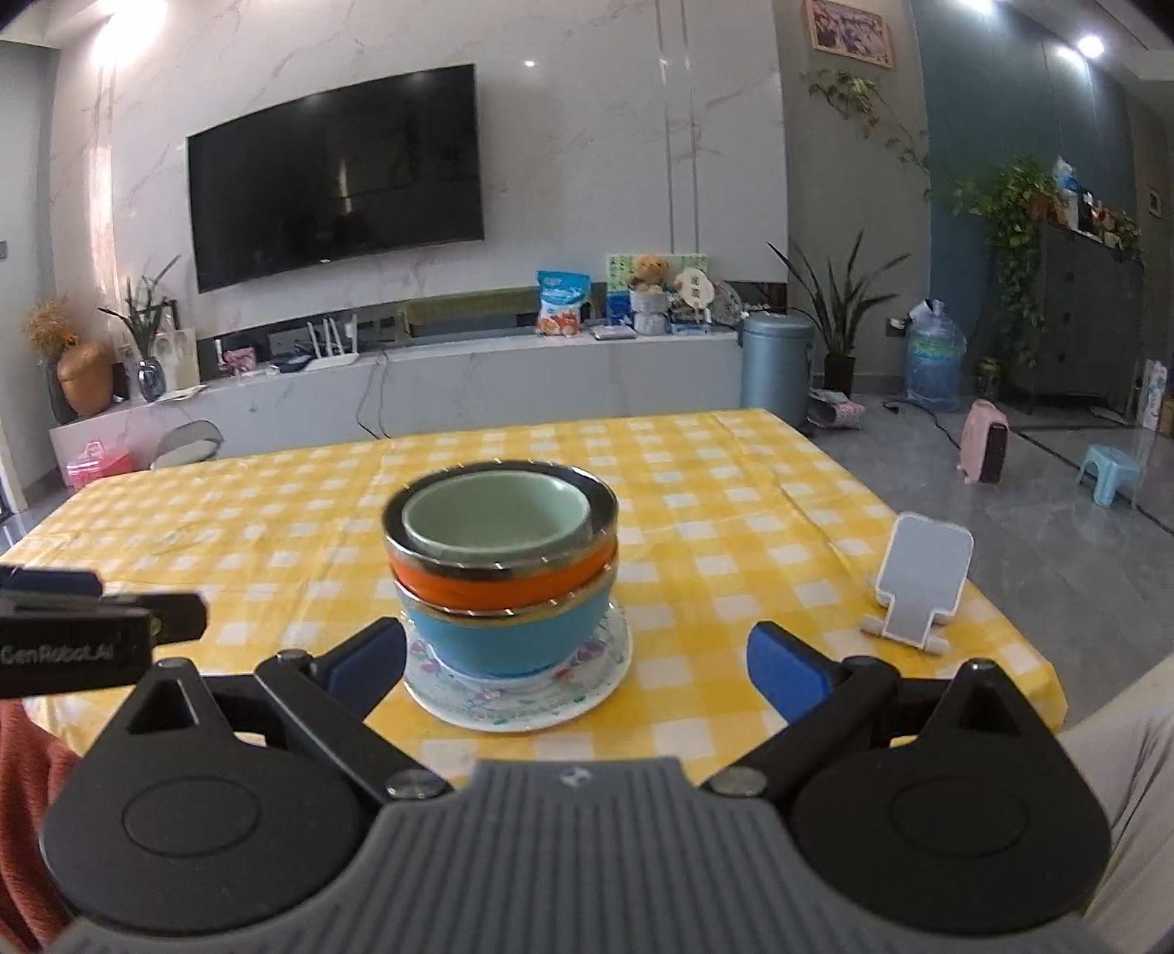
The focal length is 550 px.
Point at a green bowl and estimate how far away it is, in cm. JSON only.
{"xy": [486, 514], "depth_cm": 29.7}
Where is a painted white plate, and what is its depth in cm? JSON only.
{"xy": [544, 700], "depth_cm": 26.9}
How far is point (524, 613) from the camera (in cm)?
23.4
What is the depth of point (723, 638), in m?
0.34
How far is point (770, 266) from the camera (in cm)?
194.4
